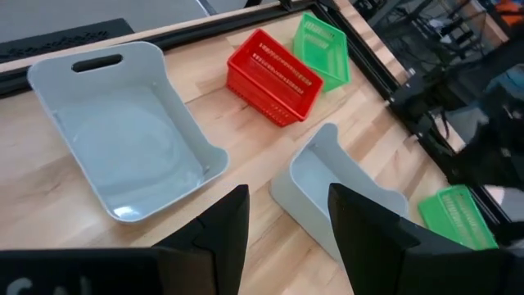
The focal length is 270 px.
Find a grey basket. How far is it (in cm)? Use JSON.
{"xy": [148, 158], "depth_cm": 35.1}
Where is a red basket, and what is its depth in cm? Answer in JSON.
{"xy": [272, 80], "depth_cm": 50.3}
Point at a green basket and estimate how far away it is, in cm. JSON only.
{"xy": [319, 41], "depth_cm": 60.9}
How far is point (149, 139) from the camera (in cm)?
36.1
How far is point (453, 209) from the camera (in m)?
0.56
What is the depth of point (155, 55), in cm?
33.6
